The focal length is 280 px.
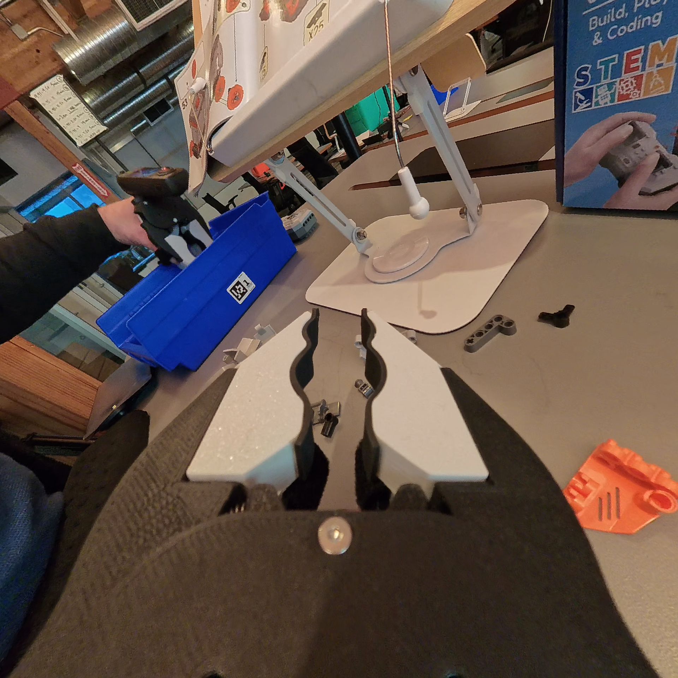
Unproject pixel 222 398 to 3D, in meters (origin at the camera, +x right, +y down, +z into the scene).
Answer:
(-0.034, 0.017, 0.082)

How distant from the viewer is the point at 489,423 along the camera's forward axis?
2.97 inches

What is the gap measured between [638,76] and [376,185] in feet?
1.317

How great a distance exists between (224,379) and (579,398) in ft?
0.543

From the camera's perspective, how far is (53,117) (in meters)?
1.774

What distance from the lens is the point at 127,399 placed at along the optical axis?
15.33 inches

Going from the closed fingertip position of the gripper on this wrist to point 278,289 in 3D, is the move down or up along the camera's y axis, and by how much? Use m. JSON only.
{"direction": "up", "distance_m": 0.060}

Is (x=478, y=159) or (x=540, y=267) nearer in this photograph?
(x=540, y=267)

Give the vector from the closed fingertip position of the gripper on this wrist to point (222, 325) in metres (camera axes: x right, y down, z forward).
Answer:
(-0.168, -0.005, 0.259)

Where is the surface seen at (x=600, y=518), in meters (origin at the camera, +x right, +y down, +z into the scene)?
(0.101, 0.070, 0.110)

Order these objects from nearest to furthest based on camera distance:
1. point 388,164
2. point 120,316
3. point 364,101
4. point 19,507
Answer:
point 19,507
point 120,316
point 388,164
point 364,101

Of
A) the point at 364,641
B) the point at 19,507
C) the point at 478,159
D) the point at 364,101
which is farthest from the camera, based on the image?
the point at 364,101

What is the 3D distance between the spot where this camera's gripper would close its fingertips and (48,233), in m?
0.521

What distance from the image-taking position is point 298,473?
74mm

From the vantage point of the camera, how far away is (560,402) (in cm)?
14.5

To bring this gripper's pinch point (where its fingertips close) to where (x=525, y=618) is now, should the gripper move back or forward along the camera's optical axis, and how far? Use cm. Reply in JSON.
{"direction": "back", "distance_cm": 11.2}

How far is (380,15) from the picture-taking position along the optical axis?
0.410ft

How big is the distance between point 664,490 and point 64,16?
17.187ft

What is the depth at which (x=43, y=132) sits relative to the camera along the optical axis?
3.109m

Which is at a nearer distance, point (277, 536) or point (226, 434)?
point (277, 536)

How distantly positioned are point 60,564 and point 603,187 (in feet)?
1.643

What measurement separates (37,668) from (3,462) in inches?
13.66

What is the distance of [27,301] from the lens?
0.417 m

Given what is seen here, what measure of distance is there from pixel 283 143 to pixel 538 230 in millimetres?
216

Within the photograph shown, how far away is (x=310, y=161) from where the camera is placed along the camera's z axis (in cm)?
247.4

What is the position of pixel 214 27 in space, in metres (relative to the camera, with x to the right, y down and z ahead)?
(-0.098, -0.246, 0.224)
